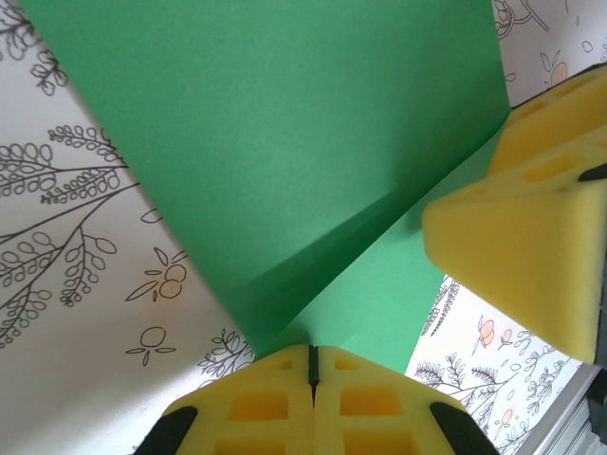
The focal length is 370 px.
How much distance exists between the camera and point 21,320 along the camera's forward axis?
0.249ft

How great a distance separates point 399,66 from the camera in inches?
3.86

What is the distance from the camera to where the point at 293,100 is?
92mm

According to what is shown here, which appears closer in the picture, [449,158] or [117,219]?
[117,219]

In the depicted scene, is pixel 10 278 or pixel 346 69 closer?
pixel 10 278

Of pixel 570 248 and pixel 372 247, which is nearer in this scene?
pixel 570 248

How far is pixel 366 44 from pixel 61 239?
3.34 inches

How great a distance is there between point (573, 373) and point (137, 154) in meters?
0.287

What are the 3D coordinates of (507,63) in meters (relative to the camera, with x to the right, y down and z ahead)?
(0.076, -0.063, 0.138)

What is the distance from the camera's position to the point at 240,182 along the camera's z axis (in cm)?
9.1

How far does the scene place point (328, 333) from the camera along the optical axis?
0.100 meters

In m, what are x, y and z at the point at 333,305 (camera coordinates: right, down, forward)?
(0.007, 0.021, 0.098)

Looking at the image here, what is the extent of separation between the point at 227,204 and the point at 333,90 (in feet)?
0.130

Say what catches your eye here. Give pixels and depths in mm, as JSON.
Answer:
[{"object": "paper", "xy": [313, 142], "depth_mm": 96}]

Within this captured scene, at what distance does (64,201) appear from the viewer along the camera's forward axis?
0.075 metres

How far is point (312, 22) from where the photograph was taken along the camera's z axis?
3.49 inches

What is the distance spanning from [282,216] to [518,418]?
204mm

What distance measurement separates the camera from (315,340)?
98mm
